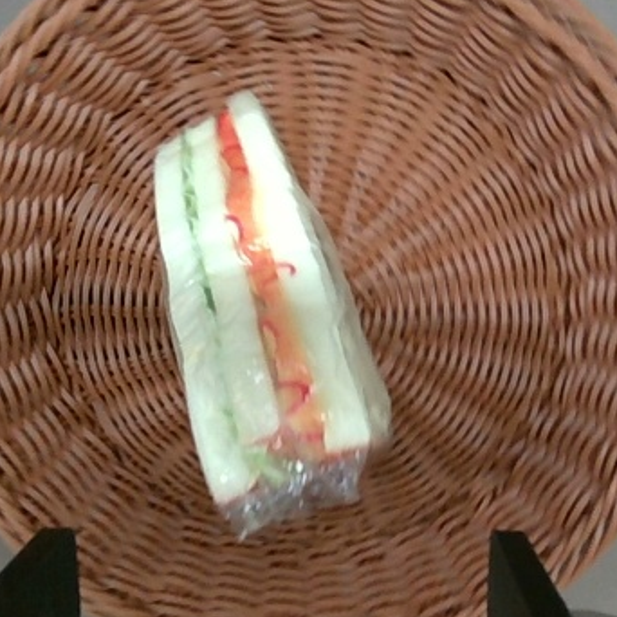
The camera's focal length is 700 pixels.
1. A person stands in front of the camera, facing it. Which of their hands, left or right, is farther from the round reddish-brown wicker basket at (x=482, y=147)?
right
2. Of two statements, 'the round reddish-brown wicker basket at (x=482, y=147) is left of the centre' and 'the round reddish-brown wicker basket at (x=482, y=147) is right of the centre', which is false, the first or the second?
the first
